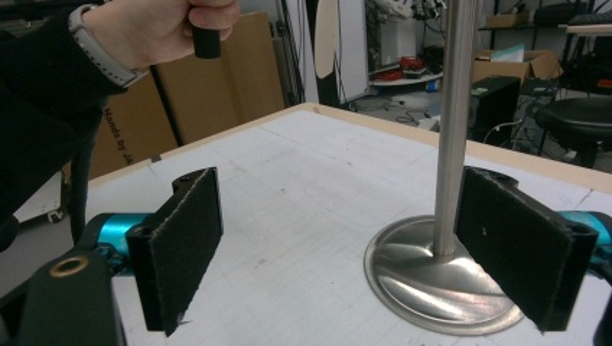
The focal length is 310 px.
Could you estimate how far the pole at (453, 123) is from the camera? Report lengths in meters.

approximately 0.23 metres

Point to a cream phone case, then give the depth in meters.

not visible

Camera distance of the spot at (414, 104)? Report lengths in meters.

approximately 2.86 metres

